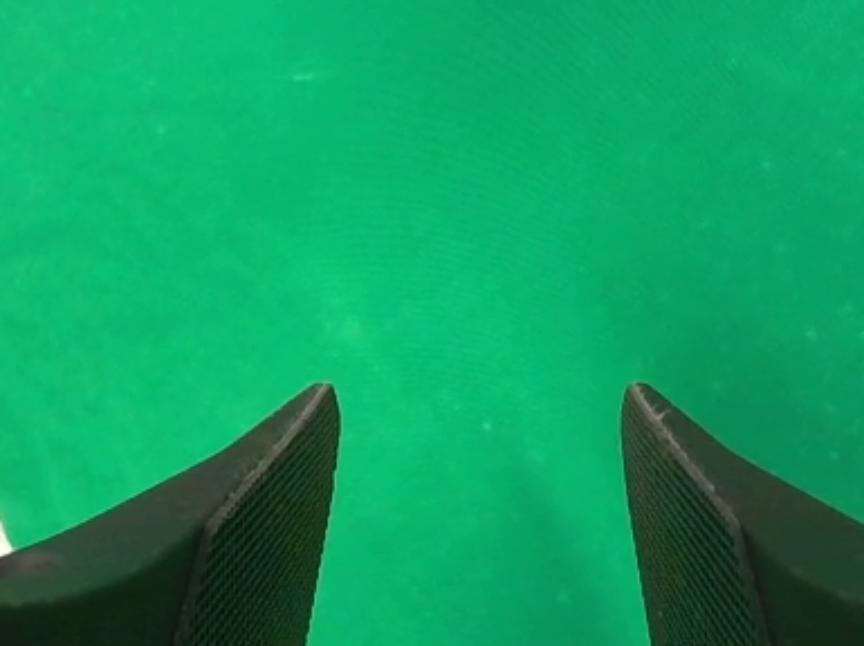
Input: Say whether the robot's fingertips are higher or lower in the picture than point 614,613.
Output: higher
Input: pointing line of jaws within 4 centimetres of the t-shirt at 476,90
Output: no
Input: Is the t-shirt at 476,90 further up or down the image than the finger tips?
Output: up
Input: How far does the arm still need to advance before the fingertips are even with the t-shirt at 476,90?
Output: 16.1 centimetres
